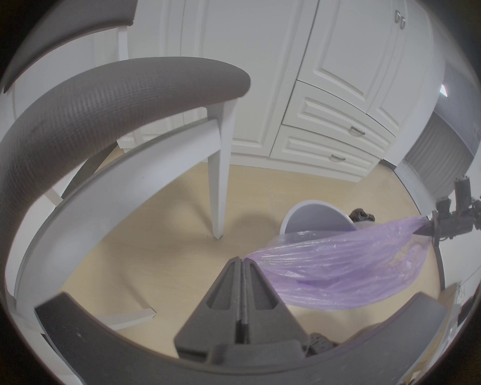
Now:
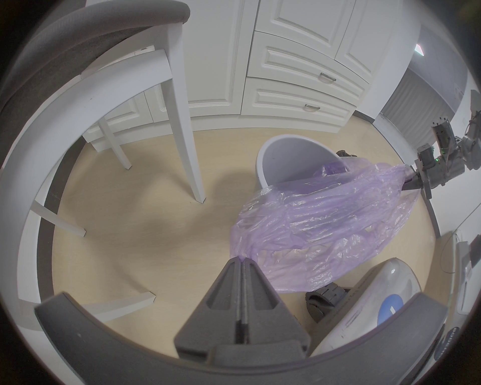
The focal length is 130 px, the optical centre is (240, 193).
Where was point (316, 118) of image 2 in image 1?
[340, 168]
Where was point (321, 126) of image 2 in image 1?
[344, 175]
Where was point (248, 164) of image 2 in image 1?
[268, 208]
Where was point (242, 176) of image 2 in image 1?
[261, 220]
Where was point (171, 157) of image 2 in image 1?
[197, 186]
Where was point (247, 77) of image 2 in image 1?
[282, 124]
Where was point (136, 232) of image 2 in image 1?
[151, 251]
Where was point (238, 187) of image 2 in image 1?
[255, 230]
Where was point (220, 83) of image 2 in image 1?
[256, 126]
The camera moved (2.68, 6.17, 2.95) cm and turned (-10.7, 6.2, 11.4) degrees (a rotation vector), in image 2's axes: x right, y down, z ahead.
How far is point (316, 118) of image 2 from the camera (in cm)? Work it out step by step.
Match in image 1: (340, 168)
Lens distortion: too large to triangulate
Estimated depth ≈ 65.2 cm
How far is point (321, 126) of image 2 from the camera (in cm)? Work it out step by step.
Match in image 1: (344, 175)
Lens distortion: too large to triangulate
Estimated depth ≈ 72.3 cm
